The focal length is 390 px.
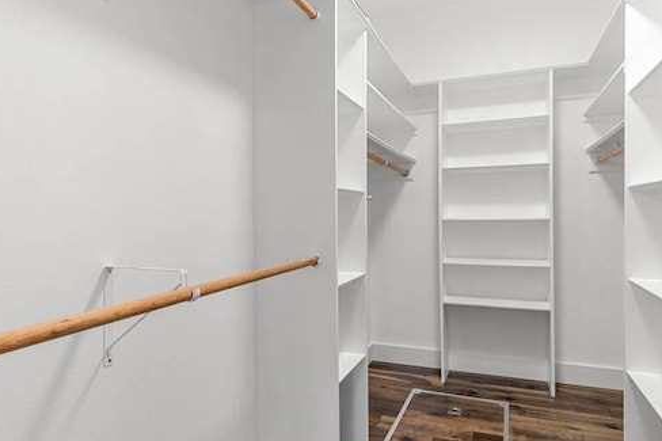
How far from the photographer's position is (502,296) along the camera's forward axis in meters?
2.84

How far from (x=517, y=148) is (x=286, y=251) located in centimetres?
198

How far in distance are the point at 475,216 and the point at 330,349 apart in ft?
5.62

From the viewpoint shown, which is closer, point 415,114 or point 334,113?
point 334,113

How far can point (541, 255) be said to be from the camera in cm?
274

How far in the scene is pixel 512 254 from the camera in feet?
9.23

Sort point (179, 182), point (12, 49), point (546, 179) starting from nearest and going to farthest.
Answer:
point (12, 49)
point (179, 182)
point (546, 179)

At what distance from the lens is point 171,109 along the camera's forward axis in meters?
1.40

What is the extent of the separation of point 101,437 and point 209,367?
0.45 m

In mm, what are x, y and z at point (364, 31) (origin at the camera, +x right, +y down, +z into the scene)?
(169, -927, 1931)

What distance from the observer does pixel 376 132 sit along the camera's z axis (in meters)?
3.13

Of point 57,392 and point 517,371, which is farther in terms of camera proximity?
point 517,371

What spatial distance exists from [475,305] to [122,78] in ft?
8.39

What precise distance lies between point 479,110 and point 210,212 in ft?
7.16

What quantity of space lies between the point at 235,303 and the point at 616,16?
2.15 m

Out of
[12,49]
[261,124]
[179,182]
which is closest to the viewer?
[12,49]

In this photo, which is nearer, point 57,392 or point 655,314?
point 57,392

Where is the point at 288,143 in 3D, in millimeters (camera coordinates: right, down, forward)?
(-182, -340, 1750)

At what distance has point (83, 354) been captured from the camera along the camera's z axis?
1097 millimetres

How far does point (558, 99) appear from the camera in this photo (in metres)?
2.70

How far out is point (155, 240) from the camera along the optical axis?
1328 mm

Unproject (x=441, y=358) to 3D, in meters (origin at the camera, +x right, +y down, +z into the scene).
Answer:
(0.82, 1.01, 2.82)

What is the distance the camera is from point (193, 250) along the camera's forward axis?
1.48 metres
